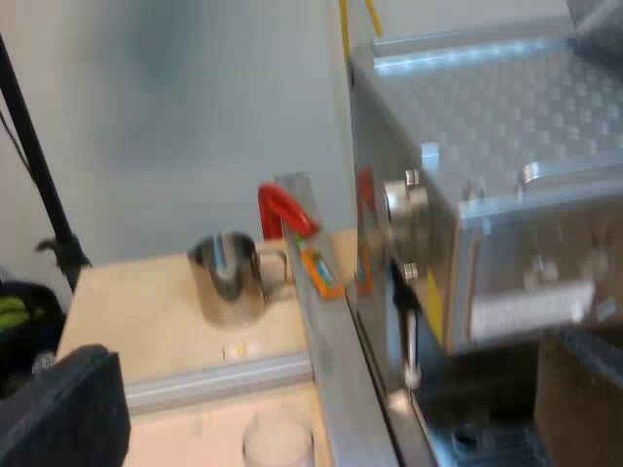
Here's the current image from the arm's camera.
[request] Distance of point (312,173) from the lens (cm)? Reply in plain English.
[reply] Point (312,173) appears at a camera distance of 136.0 cm.
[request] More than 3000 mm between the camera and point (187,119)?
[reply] No
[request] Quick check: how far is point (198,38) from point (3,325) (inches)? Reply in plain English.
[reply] Between point (198,38) and point (3,325), the distance is 32.8 in.
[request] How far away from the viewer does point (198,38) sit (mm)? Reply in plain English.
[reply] Measured from the camera, point (198,38) is 1160 mm away.
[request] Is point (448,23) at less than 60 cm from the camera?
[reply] No
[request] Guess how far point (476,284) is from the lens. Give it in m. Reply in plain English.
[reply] From the viewpoint of this photo, point (476,284) is 0.311 m away.
